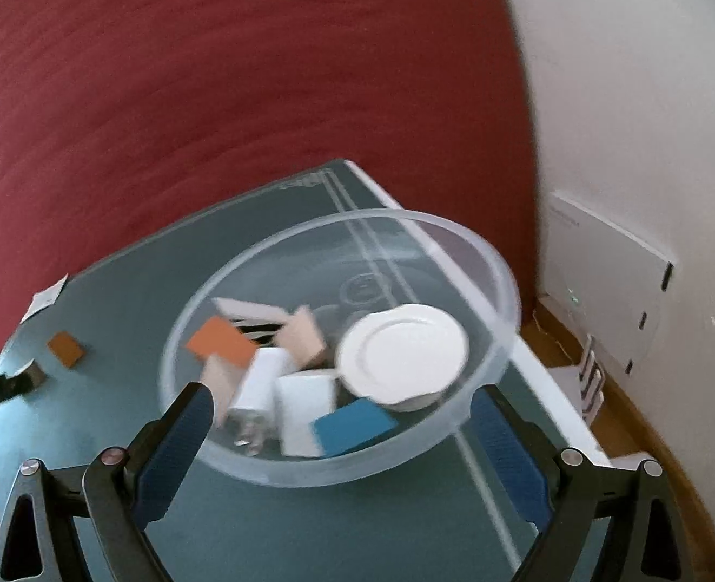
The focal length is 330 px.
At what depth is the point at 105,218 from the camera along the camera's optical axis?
1.783 ft

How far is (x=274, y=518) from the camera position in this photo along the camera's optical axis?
131mm

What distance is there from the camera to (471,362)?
0.163 meters

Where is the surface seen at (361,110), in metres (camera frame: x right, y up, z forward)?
(0.012, 0.355, 0.590)

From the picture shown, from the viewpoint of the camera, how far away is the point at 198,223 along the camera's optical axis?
502 mm

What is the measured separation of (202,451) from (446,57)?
0.767m

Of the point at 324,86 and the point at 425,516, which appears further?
the point at 324,86

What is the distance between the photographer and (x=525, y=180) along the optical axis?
0.770 meters

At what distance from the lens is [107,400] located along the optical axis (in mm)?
216

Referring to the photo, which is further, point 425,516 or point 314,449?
point 314,449

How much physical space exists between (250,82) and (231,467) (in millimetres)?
620

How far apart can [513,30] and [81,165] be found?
1.030 meters

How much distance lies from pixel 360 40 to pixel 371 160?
10.08 inches

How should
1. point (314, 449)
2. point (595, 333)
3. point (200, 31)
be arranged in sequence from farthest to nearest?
point (595, 333), point (200, 31), point (314, 449)

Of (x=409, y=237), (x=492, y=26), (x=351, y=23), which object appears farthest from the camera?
(x=492, y=26)

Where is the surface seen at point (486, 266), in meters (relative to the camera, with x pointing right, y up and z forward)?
(0.080, 0.015, 0.195)

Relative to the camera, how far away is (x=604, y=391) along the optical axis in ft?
2.311

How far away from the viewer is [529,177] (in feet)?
2.526

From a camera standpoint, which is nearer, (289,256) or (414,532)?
(414,532)

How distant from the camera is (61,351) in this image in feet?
0.848

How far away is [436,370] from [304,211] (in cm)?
31.3

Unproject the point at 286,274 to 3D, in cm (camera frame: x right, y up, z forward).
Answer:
(-6.1, 1.4, 28.1)

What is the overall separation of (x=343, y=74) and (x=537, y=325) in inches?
37.85
